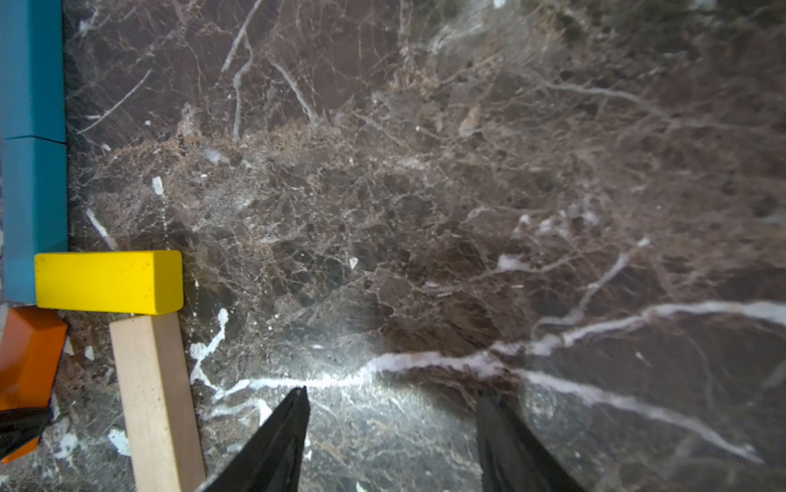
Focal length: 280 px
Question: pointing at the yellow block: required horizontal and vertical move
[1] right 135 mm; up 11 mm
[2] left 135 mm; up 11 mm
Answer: [2]

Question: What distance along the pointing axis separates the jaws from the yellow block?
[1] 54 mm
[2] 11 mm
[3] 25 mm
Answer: [1]

